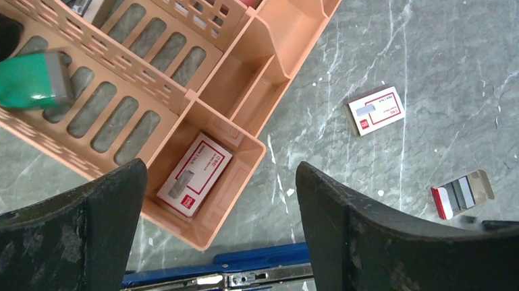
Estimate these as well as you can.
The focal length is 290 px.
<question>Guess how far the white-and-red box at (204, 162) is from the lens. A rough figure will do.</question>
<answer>Approx. 267 mm</answer>
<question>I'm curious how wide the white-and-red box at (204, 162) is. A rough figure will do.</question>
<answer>Approx. 36 mm</answer>
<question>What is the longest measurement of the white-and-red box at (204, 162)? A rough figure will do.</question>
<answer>Approx. 70 mm</answer>
